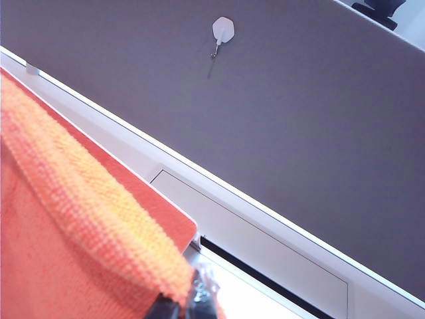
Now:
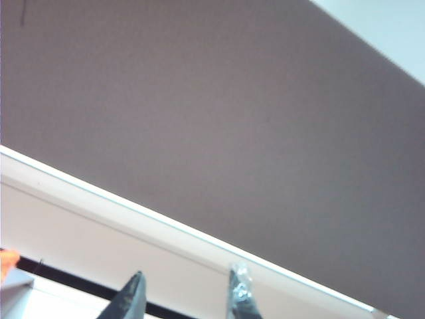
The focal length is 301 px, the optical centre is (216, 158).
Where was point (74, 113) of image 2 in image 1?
[228, 133]
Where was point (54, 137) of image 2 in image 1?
[211, 148]
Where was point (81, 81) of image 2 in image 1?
[238, 110]
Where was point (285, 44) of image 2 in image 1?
[409, 86]
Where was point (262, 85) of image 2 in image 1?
[385, 118]
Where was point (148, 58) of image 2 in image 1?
[290, 95]
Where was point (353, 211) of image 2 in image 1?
out of view
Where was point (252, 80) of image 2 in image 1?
[376, 114]
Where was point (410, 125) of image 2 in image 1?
out of view
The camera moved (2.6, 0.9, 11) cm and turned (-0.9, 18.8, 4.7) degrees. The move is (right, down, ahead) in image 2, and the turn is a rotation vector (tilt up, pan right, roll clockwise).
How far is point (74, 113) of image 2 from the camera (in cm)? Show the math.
Match in image 1: (228, 133)
Lens distortion: small
Without the rotation = (228, 133) rotated by (0.9, -18.8, -4.7) degrees = (124, 130)
Parallax in x = 124 − 74 = 50 px
Pixels from centre = 124 − 216 = -92 px
Depth = (focal length × move right − pixels from centre × move ahead) ÷ parallax = (301 × 2.6 − (-92) × 11) ÷ 50 = (782.6 − (-1012)) ÷ 50 = 1794.6 ÷ 50 = 35.9 cm
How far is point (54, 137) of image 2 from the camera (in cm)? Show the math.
Match in image 1: (211, 148)
Lens distortion: small
Without the rotation = (211, 148) rotated by (0.9, -18.8, -4.7) degrees = (107, 147)
Parallax in x = 107 − 54 = 53 px
Pixels from centre = 107 − 216 = -109 px
Depth = (focal length × move right − pixels from centre × move ahead) ÷ parallax = (301 × 2.6 − (-109) × 11) ÷ 53 = (782.6 − (-1199)) ÷ 53 = 1981.6 ÷ 53 = 37.4 cm
